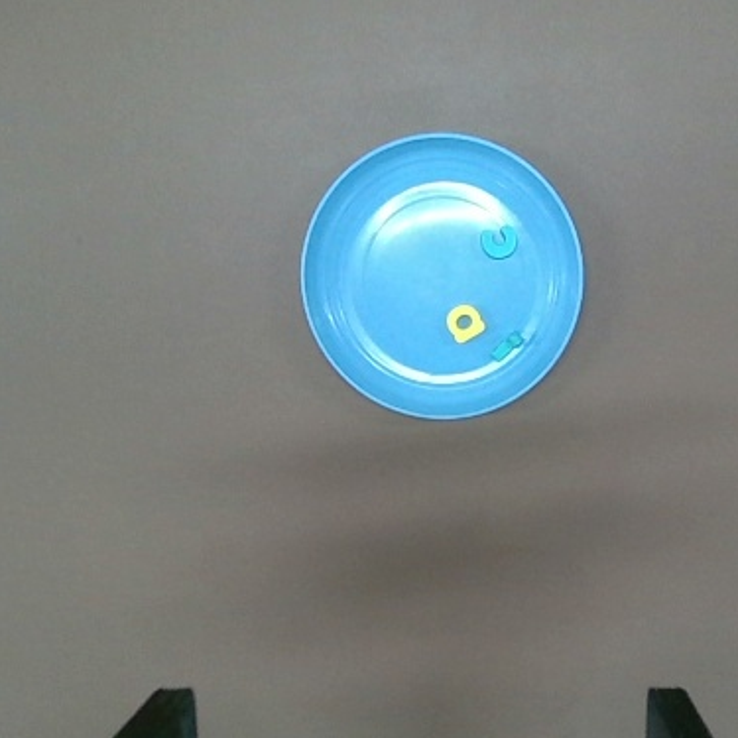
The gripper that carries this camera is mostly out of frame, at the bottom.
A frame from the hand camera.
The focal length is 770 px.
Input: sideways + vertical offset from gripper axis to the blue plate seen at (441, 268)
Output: left 1.3 centimeters and up 13.4 centimeters
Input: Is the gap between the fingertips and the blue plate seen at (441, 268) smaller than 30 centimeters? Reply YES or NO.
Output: NO
